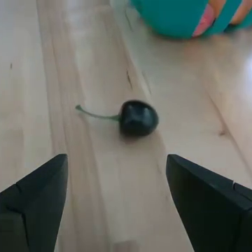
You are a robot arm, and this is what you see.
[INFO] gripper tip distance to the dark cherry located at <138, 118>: 0.04 meters
